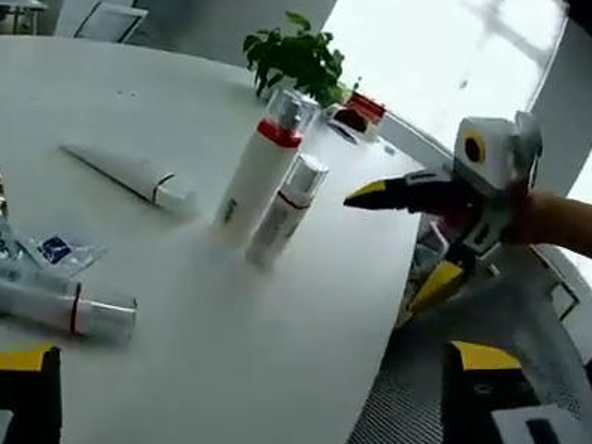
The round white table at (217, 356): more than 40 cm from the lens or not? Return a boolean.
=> False
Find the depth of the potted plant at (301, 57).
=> I'd say 93.4 cm.
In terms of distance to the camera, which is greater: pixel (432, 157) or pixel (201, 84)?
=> That would be pixel (432, 157).
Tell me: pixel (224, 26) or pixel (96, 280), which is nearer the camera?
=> Pixel (96, 280), by the look of it.
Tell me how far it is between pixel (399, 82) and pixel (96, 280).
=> It comes to 256.6 cm.
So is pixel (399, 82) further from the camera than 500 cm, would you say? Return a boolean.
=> False
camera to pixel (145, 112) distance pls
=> The depth is 49.6 cm.
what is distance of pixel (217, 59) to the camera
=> 267.4 cm, roughly.
